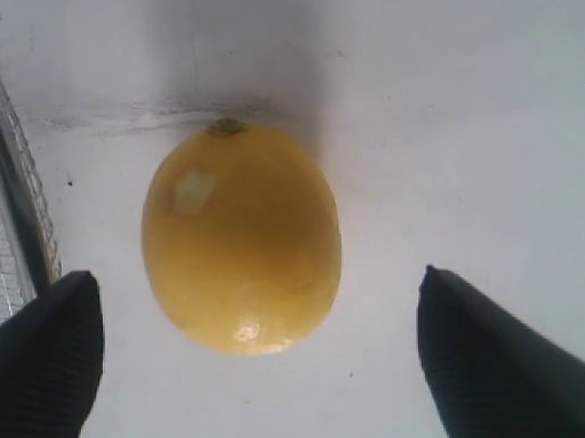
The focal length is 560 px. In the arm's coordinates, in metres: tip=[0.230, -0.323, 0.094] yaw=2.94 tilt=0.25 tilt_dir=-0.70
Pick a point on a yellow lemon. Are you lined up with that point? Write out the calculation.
Yellow lemon: pixel (241, 236)
Going straight down, the gripper lands at: (271, 284)
Error right in the picture: about -0.007 m
Error up in the picture: about 0.011 m
Picture right, in the arm's axes = (cos(yaw), sin(yaw)) = (cos(2.94), sin(2.94)) = (-0.980, 0.200)
Picture up, in the arm's axes = (-sin(yaw), cos(yaw)) = (-0.200, -0.980)
Move = error right * picture right + error up * picture up = -0.007 * (-0.980, 0.200) + 0.011 * (-0.200, -0.980) = (0.005, -0.012) m
Target = tip + move = (0.230, -0.323) + (0.005, -0.012) = (0.235, -0.335) m
Length of the move = sqrt(0.005^2 + (-0.012)^2) = 0.013 m
Lined up (within 0.02 m)? 0.013 < 0.02, so yes
